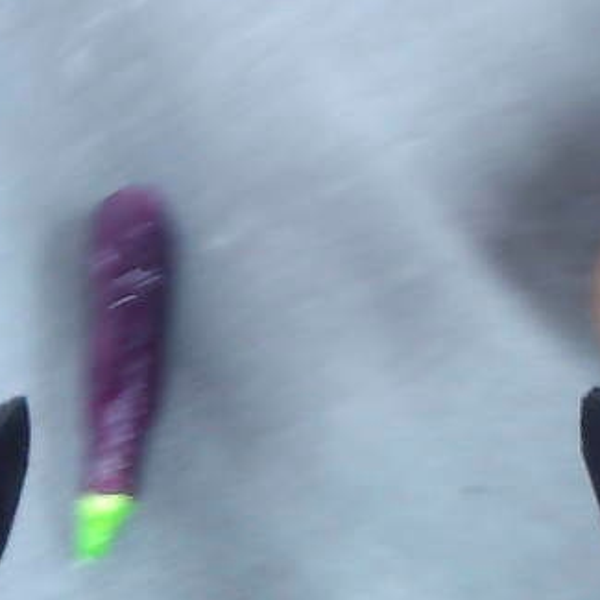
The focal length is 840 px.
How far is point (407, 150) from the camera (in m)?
0.44
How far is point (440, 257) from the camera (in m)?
0.42
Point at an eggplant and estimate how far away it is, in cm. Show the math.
Pixel: (124, 342)
Edges: (116, 536), (135, 187)
Span in pixels = sqrt((135 - 116)**2 + (536 - 187)**2) = 350 px
True span ~ 17.2 cm
Distance from the camera = focal length * true span / span in pixels = 840 * 17.2 / 350 = 41.3 cm
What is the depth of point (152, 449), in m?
0.40
